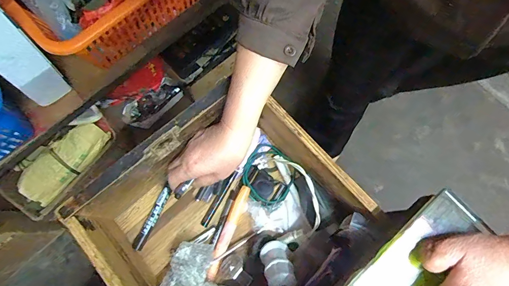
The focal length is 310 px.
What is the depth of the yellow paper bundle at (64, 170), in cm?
82.2
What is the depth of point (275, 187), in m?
0.456
